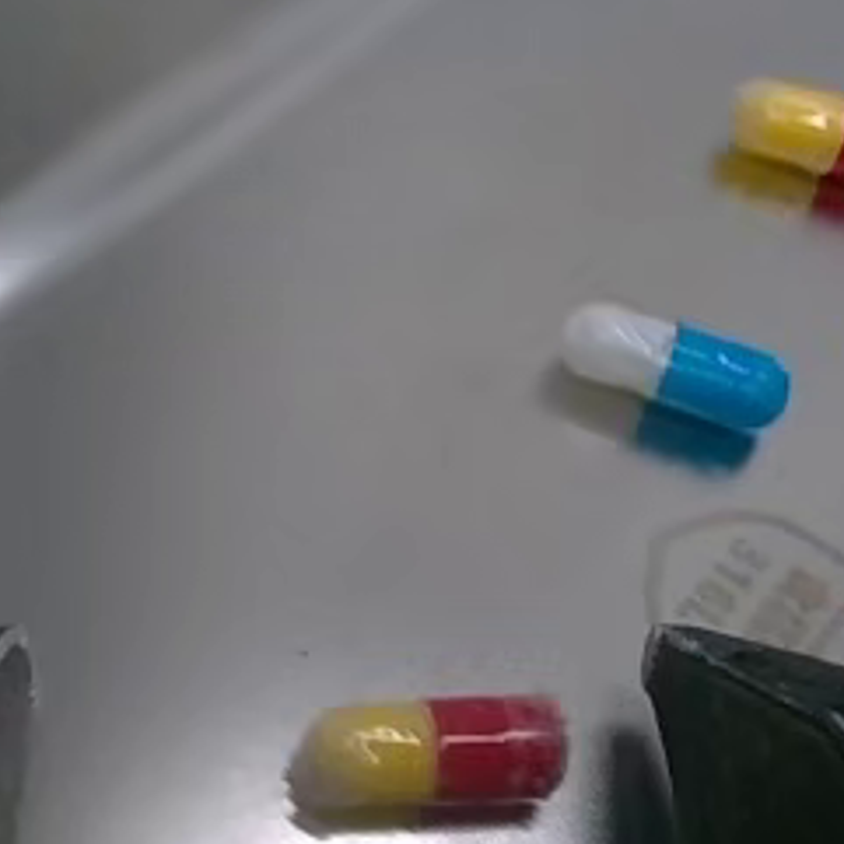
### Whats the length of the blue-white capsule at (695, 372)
Roughly 20 millimetres

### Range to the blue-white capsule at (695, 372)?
Roughly 120 millimetres

